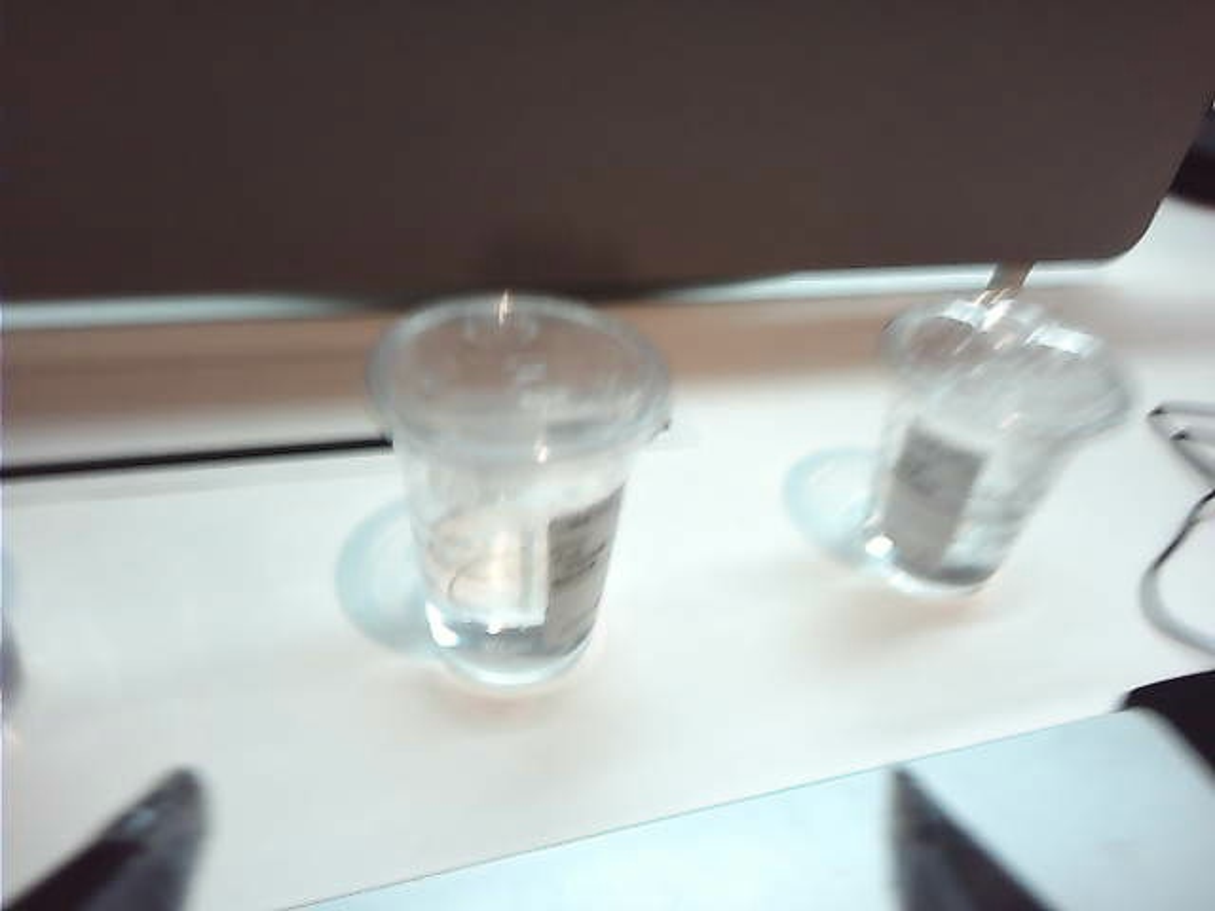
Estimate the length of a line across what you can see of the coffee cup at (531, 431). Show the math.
True size ≈ 12.9 cm
Edges: (498, 295), (583, 640)
Size in the image = √((583 − 498)² + (640 − 295)²) = 355 px
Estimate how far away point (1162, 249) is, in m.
0.78
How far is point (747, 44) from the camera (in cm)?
48.8
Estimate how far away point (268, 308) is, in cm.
53.5
